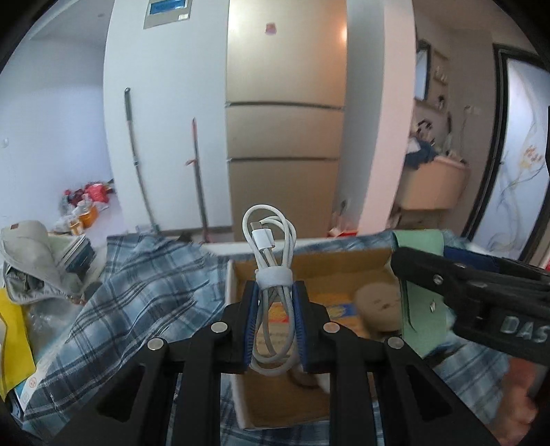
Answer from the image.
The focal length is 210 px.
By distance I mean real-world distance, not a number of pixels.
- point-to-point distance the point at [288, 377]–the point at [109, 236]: 32 centimetres
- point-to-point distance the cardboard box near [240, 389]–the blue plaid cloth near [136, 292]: 17 centimetres
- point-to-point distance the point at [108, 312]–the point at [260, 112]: 85 centimetres
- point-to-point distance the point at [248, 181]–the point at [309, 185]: 29 centimetres
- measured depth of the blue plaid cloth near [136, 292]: 21 centimetres
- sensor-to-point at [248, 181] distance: 94 centimetres
